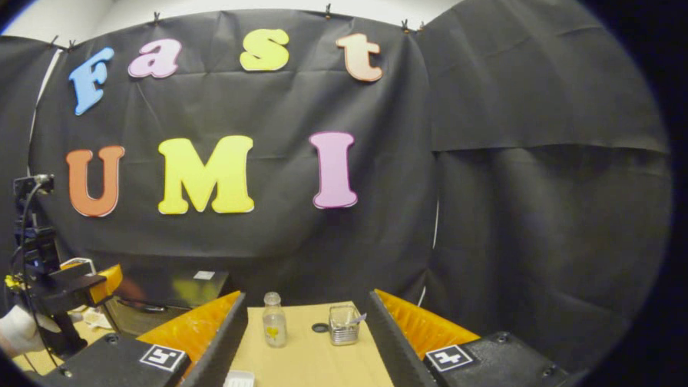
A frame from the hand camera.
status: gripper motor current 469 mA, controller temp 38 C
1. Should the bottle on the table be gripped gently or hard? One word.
Gently
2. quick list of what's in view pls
colored letters, black curtain, table, bottle, small clear container, gripper jaws
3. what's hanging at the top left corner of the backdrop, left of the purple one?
a blue letter F
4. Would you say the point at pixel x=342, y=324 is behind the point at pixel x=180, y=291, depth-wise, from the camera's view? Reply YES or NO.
YES
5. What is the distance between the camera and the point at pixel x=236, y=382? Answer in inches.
13.7 inches
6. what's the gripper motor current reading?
The gripper motor current is 469 mA.
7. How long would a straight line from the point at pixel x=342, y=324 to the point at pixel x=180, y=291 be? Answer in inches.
17.1 inches
